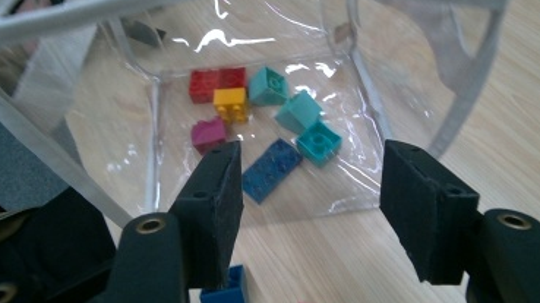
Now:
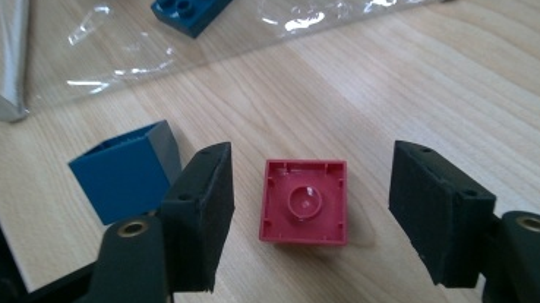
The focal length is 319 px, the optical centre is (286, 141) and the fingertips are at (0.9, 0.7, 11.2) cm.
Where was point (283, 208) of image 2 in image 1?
out of view
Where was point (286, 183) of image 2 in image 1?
out of view
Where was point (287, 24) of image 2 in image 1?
[314, 205]
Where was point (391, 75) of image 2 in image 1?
[370, 253]
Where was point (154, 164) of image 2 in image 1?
out of view
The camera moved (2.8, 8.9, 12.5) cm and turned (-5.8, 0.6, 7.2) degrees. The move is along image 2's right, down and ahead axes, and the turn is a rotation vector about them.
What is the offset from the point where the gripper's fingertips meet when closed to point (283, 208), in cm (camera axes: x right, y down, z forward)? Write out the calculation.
Same point in image 1: out of view, so can't triangulate
Depth by eye: about 12.1 cm
Right of the camera = (x - centre x) * depth / focal length = (283 - 286) * 12.1 / 319 = -0.1 cm
Down from the camera = (y - centre y) * depth / focal length = (208 - 141) * 12.1 / 319 = 2.5 cm
Offset = (right, down, depth) - fingertips = (-0.1, 2.5, 12.1) - (0.9, 0.7, 11.2) = (-1.0, 1.8, 0.9) cm
Between the fingers? no
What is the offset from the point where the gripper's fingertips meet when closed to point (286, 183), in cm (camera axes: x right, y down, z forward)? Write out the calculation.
Same point in image 1: out of view, so can't triangulate
Depth by eye: about 12.5 cm
Right of the camera = (x - centre x) * depth / focal length = (286 - 286) * 12.5 / 319 = 0.0 cm
Down from the camera = (y - centre y) * depth / focal length = (183 - 141) * 12.5 / 319 = 1.6 cm
Offset = (right, down, depth) - fingertips = (0.0, 1.6, 12.5) - (0.9, 0.7, 11.2) = (-0.9, 0.9, 1.3) cm
Between the fingers? maybe
